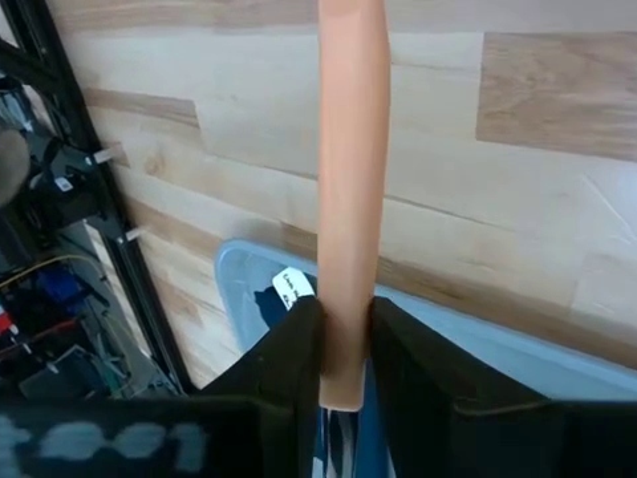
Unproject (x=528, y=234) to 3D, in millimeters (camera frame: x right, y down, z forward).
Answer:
(104, -2, 213)

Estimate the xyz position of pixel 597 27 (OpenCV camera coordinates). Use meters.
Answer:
(0.102, -0.077, 0.158)

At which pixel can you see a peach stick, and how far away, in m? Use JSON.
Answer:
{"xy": [352, 199], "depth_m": 0.089}

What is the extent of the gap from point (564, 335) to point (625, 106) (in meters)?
0.118

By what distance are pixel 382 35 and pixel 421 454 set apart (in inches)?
2.95

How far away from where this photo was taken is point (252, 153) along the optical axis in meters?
0.325

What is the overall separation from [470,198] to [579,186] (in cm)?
5.0

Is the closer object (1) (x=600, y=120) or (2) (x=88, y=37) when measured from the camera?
(1) (x=600, y=120)

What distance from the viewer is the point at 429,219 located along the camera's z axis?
0.248 m

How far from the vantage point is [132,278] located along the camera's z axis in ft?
2.019

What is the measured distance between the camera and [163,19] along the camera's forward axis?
0.319 m

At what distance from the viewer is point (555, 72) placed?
174mm

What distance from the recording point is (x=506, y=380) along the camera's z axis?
6.6 centimetres

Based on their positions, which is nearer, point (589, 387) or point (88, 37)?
point (589, 387)

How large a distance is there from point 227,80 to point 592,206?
0.786 ft

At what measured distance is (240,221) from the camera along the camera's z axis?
1.256 ft

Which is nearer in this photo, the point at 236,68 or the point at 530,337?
the point at 530,337

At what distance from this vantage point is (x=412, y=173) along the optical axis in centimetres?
24.1
